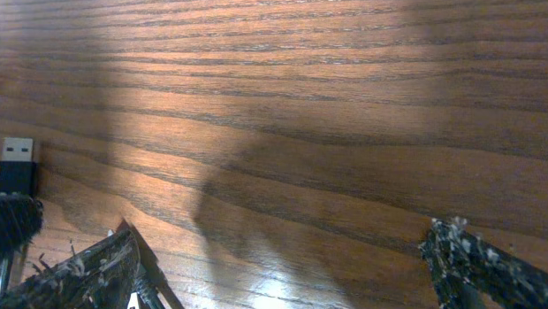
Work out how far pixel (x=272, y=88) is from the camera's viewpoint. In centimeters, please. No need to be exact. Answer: It's 12 centimeters away.
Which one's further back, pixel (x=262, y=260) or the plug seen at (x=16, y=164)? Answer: The plug seen at (x=16, y=164) is deeper.
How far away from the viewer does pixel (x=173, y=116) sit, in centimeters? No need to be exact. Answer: Roughly 13 centimeters.
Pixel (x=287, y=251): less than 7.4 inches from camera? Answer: yes
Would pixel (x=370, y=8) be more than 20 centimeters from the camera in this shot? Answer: no
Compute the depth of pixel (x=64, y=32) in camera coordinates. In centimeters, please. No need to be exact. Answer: 16 centimeters, roughly.
